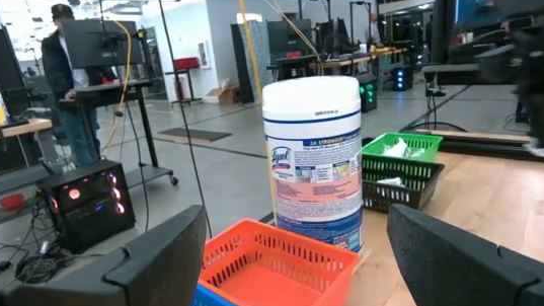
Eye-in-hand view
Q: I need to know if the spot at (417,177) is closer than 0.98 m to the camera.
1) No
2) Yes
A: 2) Yes
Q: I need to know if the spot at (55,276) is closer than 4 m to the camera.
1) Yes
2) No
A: 1) Yes
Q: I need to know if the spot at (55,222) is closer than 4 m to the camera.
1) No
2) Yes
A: 2) Yes
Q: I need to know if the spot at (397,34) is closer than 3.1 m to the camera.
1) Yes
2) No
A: 2) No
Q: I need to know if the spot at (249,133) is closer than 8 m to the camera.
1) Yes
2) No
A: 1) Yes
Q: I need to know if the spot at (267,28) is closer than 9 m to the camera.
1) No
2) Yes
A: 2) Yes
